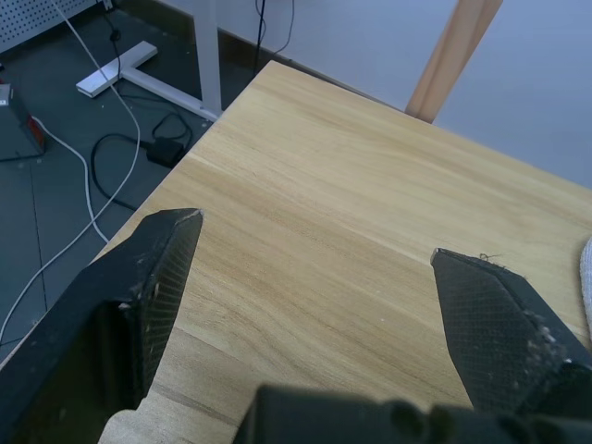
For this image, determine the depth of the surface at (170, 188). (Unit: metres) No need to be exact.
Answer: 0.22
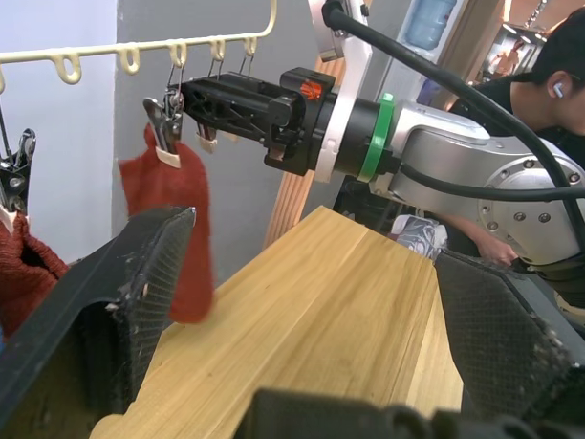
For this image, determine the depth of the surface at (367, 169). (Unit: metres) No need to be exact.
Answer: 0.22
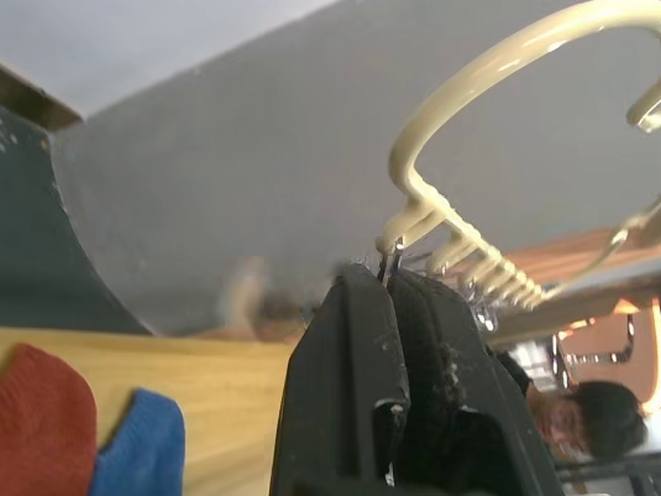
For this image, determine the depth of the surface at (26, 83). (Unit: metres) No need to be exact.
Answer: 0.98
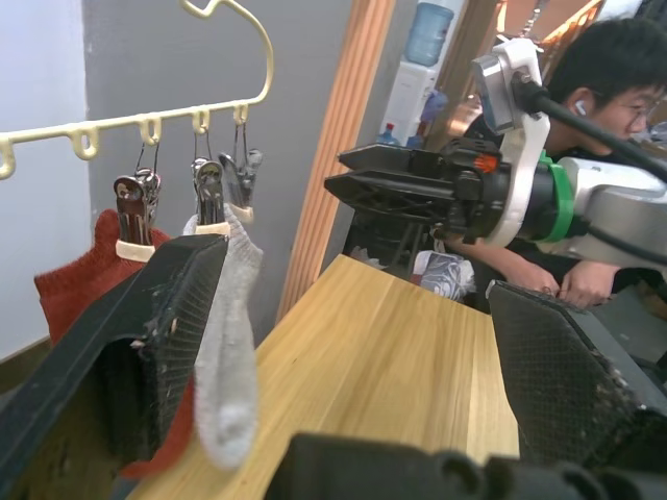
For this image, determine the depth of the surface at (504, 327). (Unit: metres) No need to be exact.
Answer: 0.10
